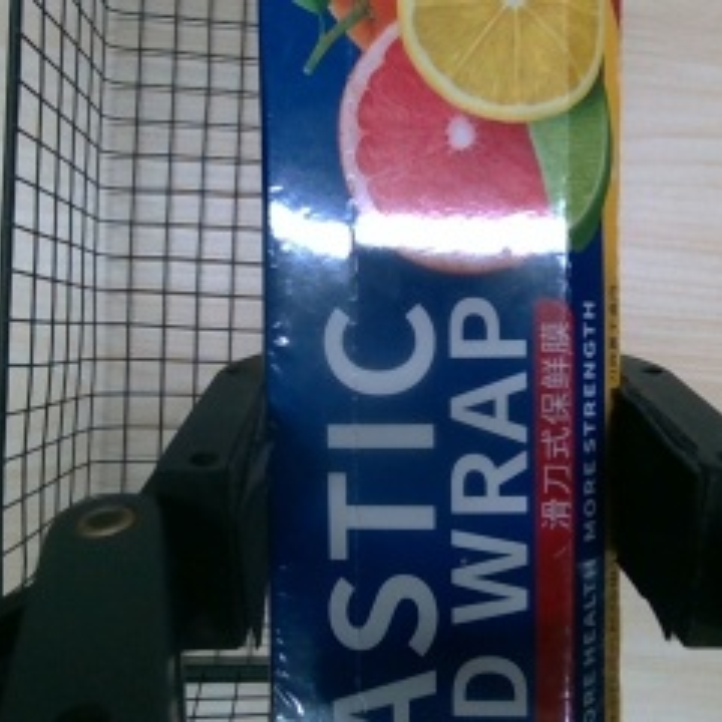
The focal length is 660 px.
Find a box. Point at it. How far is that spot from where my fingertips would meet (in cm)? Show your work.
Where the fingertips would meet: at (432, 404), depth ≈ 11.4 cm
Box: at (440, 112), depth ≈ 7.3 cm
Ahead = object depth − fingertip depth = 7.3 − 11.4 = -4.1 cm
Right of the fingertips ≈ -0.2 cm
Down from the fingertips ≈ -3.5 cm
Straight-line distance = √(ahead² + right² + down²) = √((-4.1)² + (-0.2)² + (-3.5)²) = 5.4 cm
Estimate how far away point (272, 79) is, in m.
0.073
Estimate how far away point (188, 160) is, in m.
0.248
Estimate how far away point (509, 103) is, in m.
0.073
